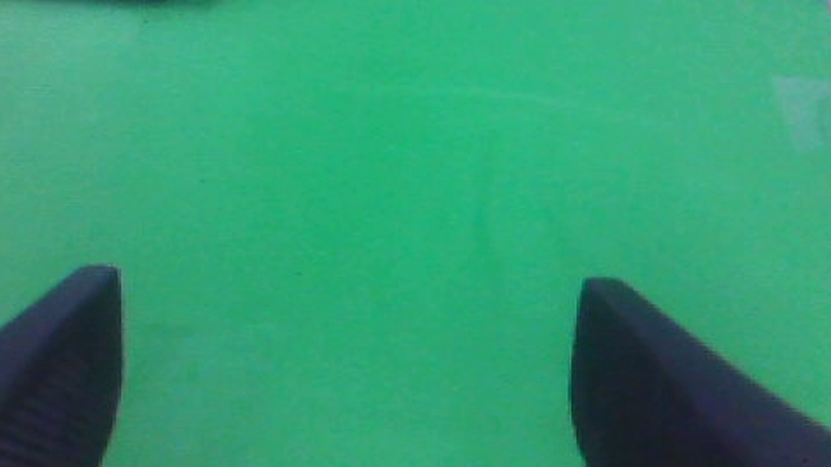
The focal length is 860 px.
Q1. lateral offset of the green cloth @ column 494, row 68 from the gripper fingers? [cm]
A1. right: 8.9cm

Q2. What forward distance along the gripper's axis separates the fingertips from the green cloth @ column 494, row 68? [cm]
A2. 38.6cm

